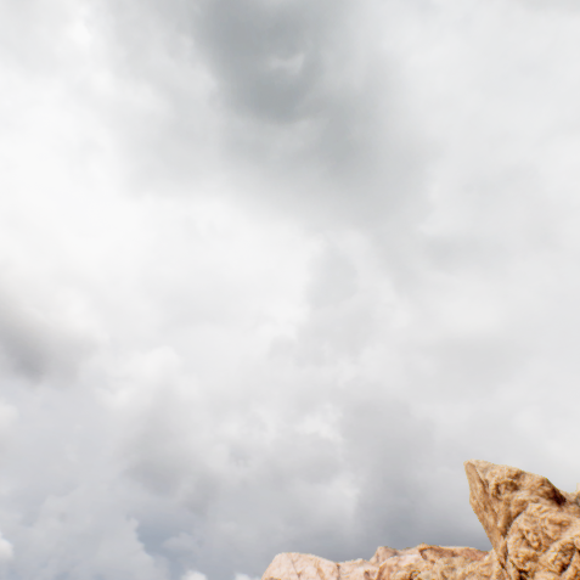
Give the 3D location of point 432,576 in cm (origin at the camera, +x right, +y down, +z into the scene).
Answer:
(2715, 5423, 8117)

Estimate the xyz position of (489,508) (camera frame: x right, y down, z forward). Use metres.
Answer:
(32.16, 34.71, 67.67)

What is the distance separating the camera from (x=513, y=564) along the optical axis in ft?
175

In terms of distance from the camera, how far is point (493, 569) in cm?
7147

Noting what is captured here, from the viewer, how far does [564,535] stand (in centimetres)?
5248

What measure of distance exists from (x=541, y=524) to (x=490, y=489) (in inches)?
365

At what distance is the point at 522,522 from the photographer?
56.6 m

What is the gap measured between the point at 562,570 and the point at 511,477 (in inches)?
574

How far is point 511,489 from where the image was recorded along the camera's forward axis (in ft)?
205

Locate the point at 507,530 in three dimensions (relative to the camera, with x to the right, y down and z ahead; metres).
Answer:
(30.95, 33.71, 60.03)

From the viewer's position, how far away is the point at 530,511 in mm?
56638

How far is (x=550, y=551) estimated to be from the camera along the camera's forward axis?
5169cm

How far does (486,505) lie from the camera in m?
68.1

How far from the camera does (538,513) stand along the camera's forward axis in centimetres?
5589
